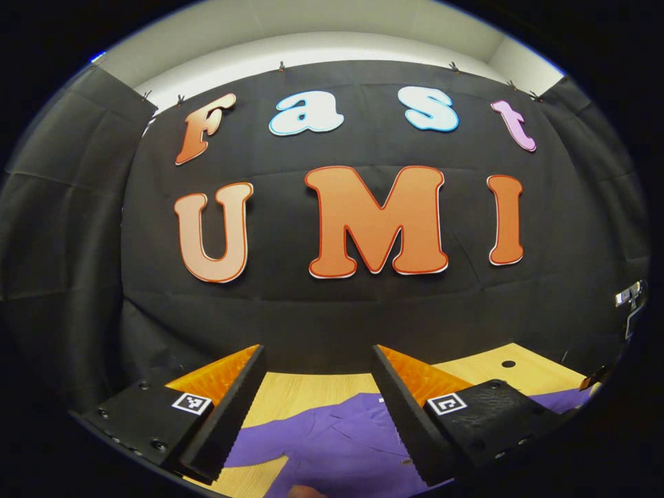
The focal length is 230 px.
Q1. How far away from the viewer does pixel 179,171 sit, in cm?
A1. ~61.2 cm

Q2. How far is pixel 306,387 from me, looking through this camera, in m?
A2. ~0.572 m

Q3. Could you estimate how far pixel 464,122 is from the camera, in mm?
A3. ~504 mm

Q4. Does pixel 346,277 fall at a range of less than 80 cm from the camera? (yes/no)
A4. yes

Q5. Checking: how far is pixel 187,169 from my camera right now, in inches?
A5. ~23.9 in

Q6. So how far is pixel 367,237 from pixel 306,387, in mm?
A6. ~558 mm

